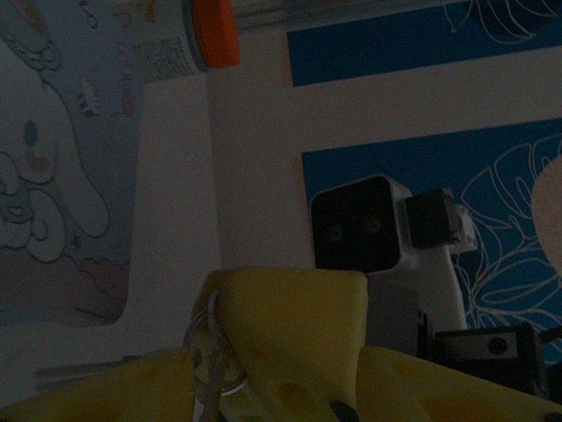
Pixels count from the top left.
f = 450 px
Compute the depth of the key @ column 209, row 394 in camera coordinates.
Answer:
11.4cm
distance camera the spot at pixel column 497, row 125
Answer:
67.6cm
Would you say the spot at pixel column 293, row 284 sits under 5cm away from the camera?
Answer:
No
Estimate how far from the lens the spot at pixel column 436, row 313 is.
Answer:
18.4cm
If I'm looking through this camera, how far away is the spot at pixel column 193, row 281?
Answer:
49.3cm
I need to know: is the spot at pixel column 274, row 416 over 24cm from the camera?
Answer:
No
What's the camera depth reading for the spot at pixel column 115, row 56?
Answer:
18.4cm
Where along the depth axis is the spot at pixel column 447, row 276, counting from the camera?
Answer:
18.7cm
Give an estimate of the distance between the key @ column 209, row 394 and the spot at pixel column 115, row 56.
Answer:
14.2cm
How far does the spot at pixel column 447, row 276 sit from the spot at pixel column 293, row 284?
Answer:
9.8cm
